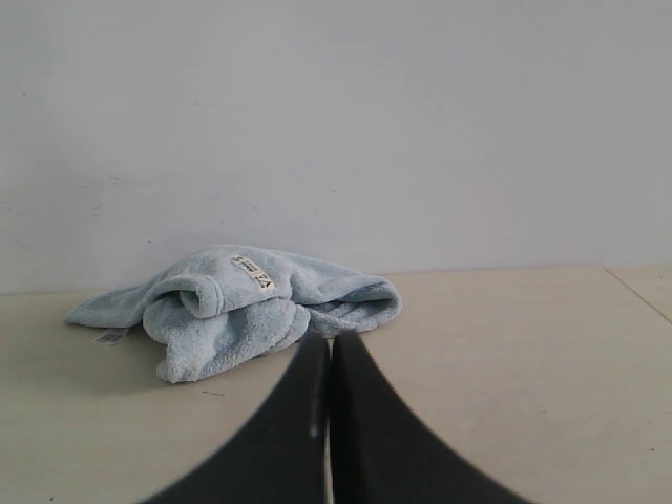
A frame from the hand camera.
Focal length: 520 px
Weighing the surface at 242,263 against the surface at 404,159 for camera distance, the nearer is the surface at 242,263.
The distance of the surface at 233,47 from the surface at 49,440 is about four hundred twenty-nine millimetres.
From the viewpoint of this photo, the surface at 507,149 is six hundred forty-one millimetres away.
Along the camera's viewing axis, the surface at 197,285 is four hundred sixty-four millimetres out.
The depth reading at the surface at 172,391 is four hundred eighty-nine millimetres.
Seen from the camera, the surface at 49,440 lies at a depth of four hundred thirty-five millimetres.
